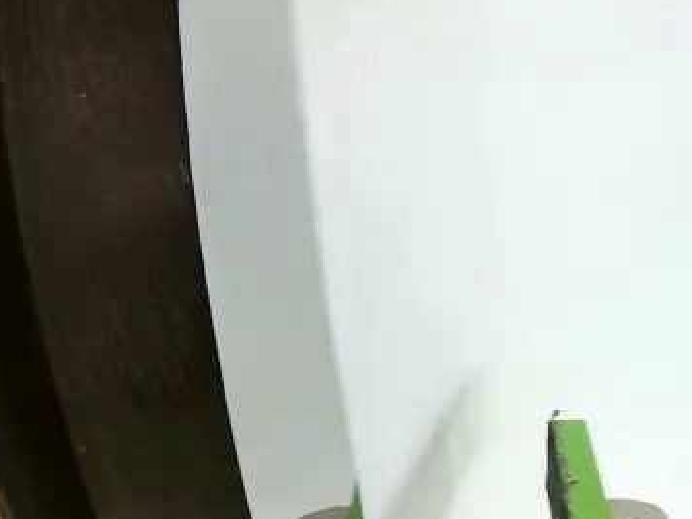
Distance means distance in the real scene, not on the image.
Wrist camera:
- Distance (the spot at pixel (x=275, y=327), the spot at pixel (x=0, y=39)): 4 in.
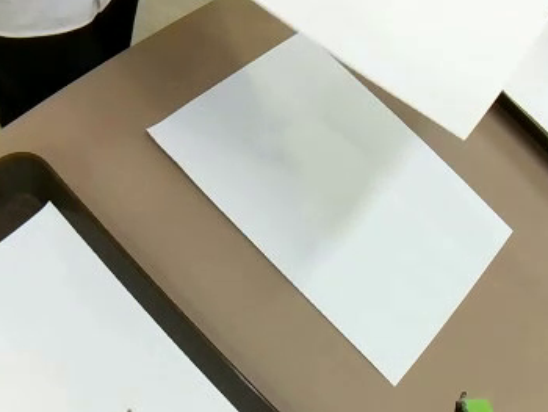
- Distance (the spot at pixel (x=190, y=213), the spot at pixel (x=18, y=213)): 5 in.
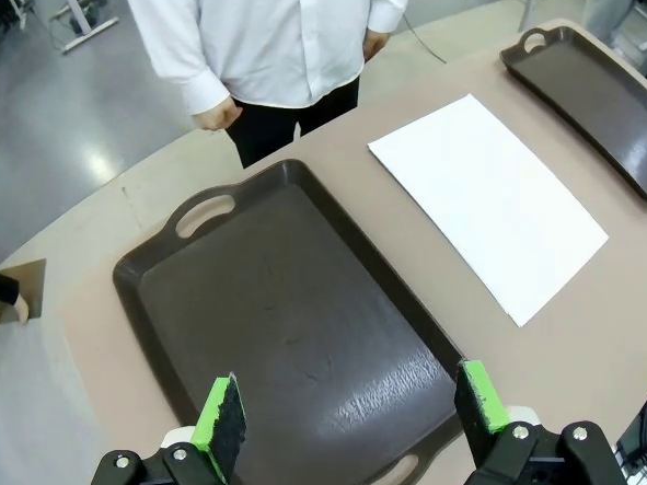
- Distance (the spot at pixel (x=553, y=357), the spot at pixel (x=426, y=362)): 6 in.
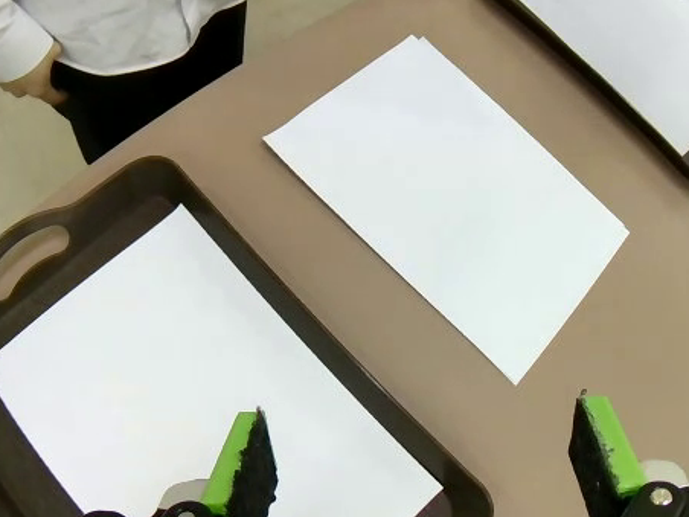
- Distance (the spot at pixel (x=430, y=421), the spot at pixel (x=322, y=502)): 4 in.
